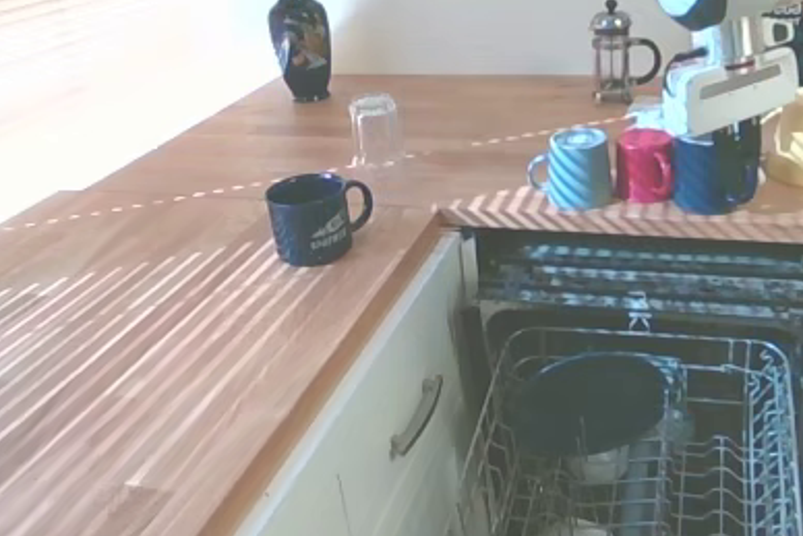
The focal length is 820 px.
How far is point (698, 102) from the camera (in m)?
0.94
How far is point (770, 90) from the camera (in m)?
1.00
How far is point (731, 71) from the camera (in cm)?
95.6
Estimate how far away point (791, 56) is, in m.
1.00
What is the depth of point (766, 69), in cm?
99.5
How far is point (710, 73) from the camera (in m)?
0.95
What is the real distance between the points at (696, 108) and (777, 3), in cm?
14.8
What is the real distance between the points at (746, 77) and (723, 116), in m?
0.06
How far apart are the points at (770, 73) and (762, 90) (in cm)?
2.6
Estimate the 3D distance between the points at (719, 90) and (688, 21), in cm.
15.0
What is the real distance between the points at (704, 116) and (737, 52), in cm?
8.1
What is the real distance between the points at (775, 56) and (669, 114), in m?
0.16
